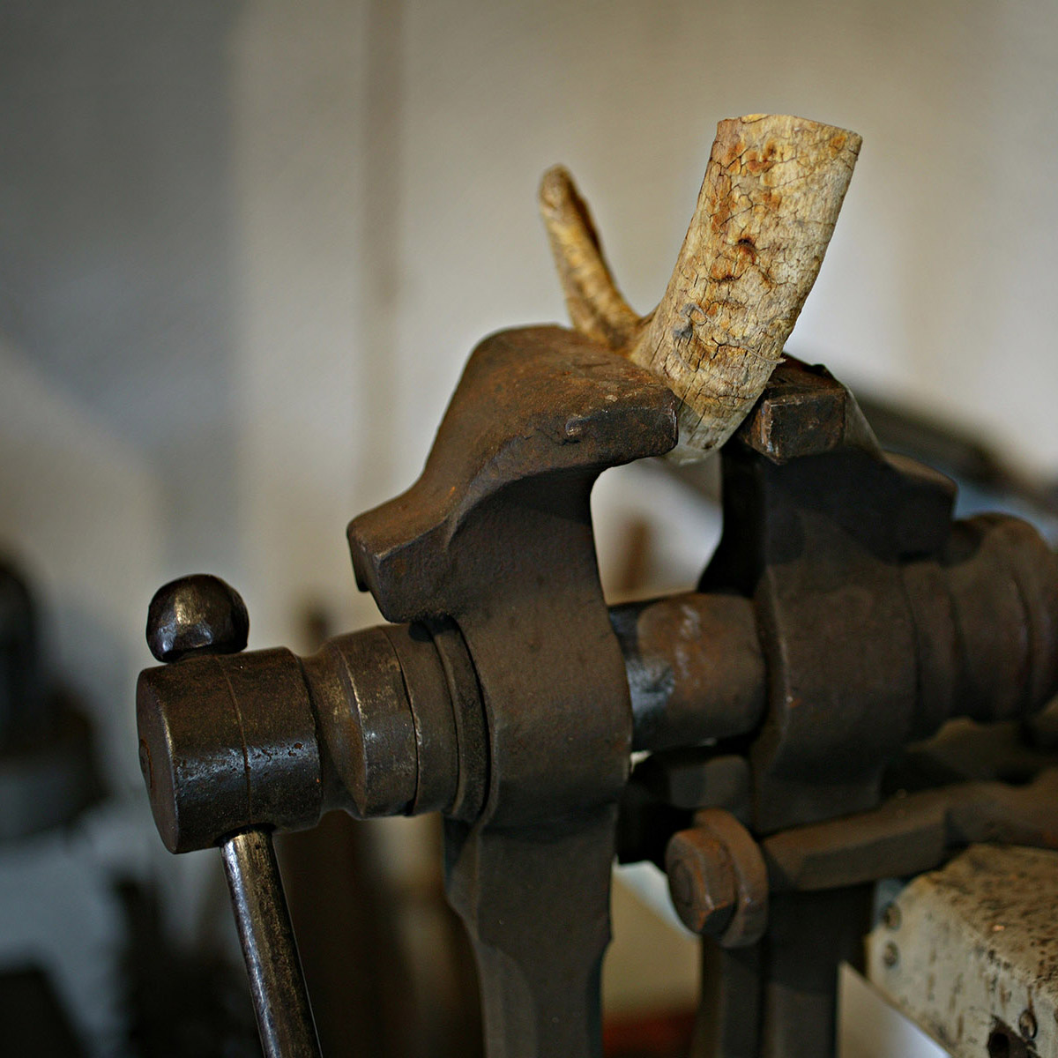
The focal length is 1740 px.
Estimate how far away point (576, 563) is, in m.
0.535
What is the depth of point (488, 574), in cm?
52.4
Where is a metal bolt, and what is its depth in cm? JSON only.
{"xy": [700, 882], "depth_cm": 55.0}
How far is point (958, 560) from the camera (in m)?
0.591
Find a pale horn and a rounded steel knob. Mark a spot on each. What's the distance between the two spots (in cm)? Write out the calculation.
Pale horn: at (718, 266), depth ≈ 48.3 cm
Rounded steel knob: at (196, 618), depth ≈ 52.0 cm
Difference in the image plane ≈ 18.1 cm
Depth difference = 52.0 - 48.3 = 3.7 cm
Straight-line distance = sqrt(difference in the image plane^2 + depth difference^2) = sqrt(18.1^2 + 3.7^2) = 18.5 cm
